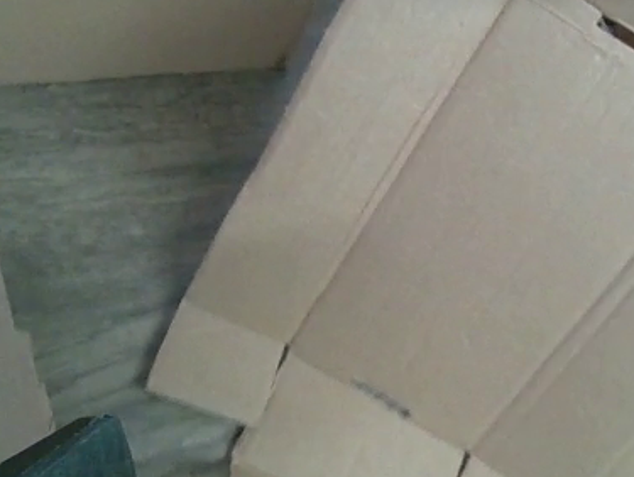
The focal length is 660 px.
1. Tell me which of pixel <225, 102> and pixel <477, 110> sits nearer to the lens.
Pixel <477, 110>.
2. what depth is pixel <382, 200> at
243 millimeters.
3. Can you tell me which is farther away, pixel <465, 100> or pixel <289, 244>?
Pixel <289, 244>.
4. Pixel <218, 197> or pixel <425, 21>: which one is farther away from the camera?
Pixel <218, 197>.
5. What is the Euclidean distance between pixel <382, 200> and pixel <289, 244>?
40 millimeters.
